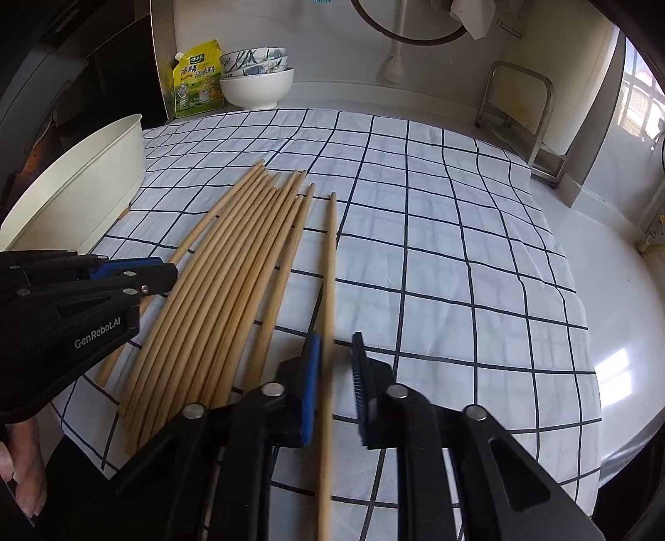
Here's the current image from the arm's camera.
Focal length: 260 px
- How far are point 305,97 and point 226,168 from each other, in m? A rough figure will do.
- Roughly 0.32 meters
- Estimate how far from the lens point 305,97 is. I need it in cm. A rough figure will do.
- Roughly 42 centimeters
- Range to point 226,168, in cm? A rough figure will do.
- Roughly 23 centimeters
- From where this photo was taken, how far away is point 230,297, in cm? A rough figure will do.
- Roughly 14 centimeters
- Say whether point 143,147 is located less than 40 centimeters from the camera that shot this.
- Yep
